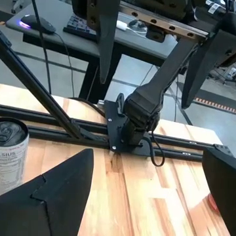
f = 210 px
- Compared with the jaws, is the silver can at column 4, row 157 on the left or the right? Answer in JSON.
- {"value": "left"}
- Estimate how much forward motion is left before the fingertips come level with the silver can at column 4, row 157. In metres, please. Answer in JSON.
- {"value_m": 0.139}
